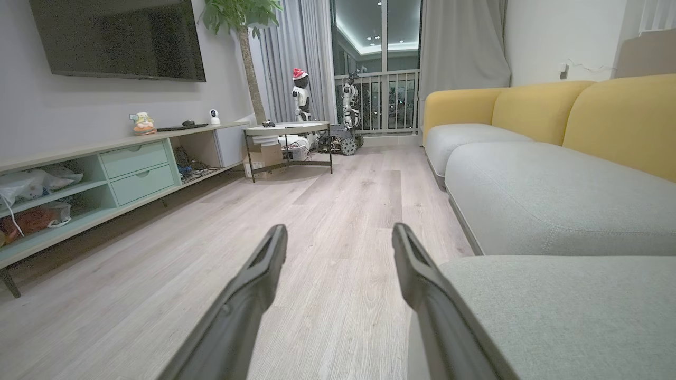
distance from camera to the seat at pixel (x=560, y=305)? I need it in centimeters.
That's 34.2 centimeters.

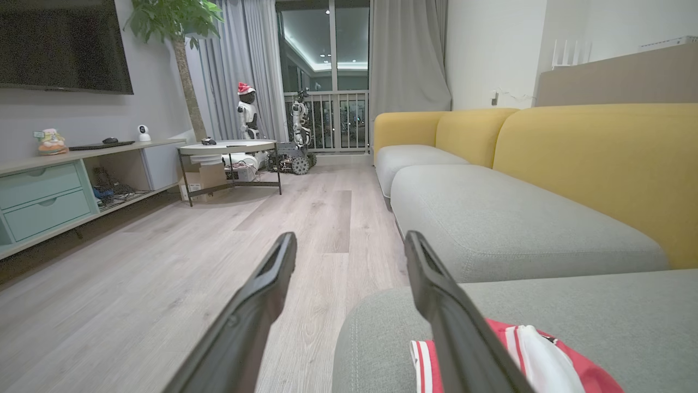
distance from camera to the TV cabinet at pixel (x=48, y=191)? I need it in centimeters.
That's 131.6 centimeters.

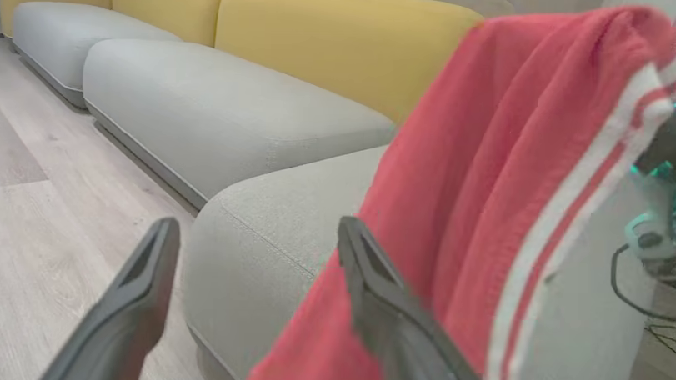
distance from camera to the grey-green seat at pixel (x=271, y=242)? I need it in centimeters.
That's 54.3 centimeters.

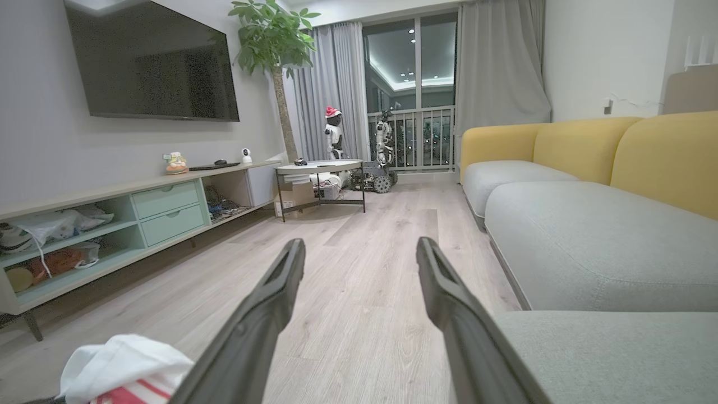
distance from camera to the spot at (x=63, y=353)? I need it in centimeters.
That's 97.9 centimeters.

